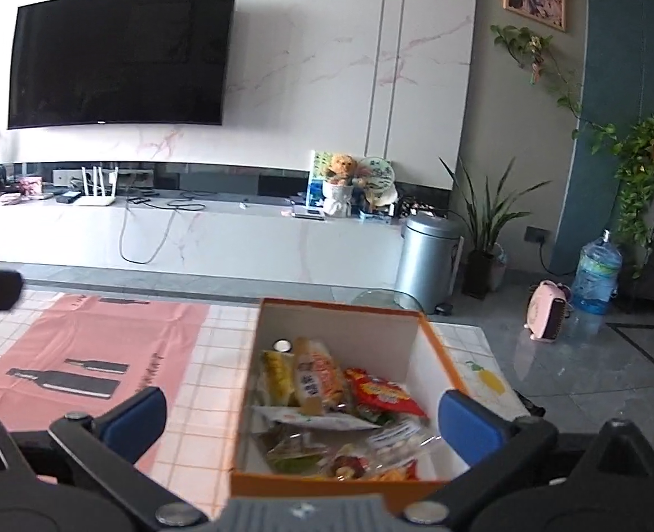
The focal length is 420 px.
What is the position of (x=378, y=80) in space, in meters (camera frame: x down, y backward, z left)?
(-0.926, -1.958, -0.264)

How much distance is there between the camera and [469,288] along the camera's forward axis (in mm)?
2163

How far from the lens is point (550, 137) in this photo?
214.6cm

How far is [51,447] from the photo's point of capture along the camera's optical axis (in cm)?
6.8

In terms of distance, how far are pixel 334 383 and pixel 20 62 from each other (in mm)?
2290

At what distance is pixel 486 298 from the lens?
215.5 centimetres

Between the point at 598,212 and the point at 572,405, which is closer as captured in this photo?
the point at 572,405

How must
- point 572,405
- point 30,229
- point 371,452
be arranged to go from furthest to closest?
point 30,229 > point 572,405 > point 371,452

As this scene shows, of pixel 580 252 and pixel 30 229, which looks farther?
pixel 580 252

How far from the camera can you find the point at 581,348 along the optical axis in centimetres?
170.9

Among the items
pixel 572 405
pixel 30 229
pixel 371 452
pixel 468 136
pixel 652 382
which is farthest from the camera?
pixel 468 136

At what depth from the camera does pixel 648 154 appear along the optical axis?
6.557 feet

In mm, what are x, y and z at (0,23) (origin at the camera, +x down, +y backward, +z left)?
(-1418, -1536, 1791)

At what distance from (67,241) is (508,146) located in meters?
2.370

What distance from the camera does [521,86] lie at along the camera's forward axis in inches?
80.09

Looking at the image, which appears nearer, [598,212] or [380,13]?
[380,13]

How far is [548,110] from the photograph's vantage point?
209.2cm

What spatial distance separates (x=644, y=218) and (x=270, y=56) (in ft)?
7.847

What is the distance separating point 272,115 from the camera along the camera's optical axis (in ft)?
6.454

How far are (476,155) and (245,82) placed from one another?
4.128 feet

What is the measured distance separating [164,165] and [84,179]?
17.60 inches

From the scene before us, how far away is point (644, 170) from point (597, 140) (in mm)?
387

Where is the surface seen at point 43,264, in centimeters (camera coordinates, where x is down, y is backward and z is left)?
(-2.9, -180.0, 143.7)
